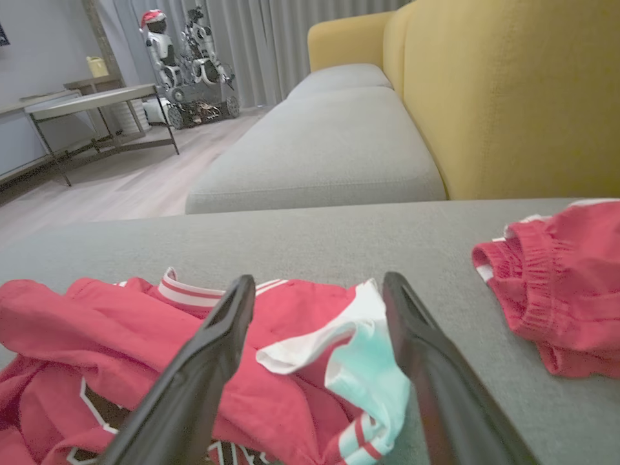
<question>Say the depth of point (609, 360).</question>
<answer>about 0.19 m</answer>
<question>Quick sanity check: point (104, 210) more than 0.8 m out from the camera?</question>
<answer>yes</answer>
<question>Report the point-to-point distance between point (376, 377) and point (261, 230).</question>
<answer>about 0.29 m</answer>
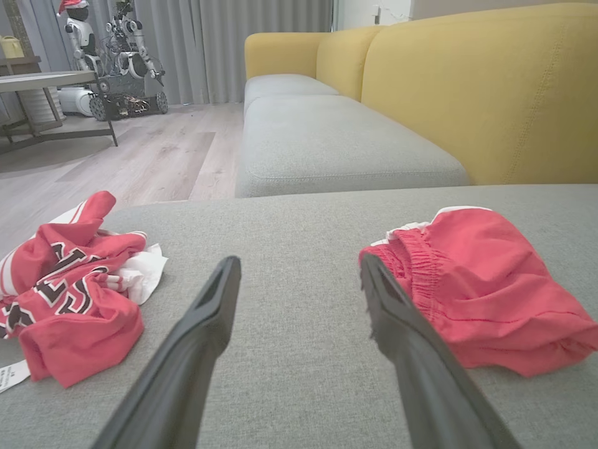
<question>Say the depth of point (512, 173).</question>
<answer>about 0.71 m</answer>
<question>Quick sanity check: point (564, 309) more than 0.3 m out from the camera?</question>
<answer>no</answer>
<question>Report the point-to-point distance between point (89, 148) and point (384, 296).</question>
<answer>about 2.54 m</answer>
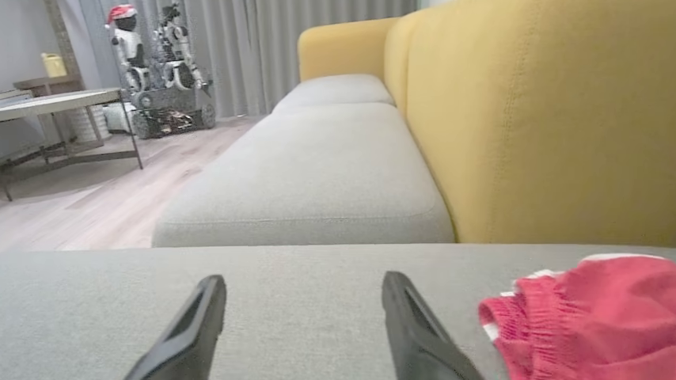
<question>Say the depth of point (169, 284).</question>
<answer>about 0.41 m</answer>
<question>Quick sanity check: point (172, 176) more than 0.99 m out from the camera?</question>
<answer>yes</answer>
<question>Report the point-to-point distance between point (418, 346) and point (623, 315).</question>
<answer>about 0.26 m</answer>
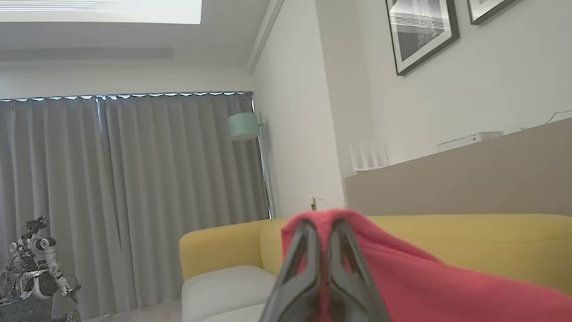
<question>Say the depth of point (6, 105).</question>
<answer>about 3.45 m</answer>
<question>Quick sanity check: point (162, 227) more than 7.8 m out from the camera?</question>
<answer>no</answer>
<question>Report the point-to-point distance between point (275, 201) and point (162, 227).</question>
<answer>about 1.18 m</answer>
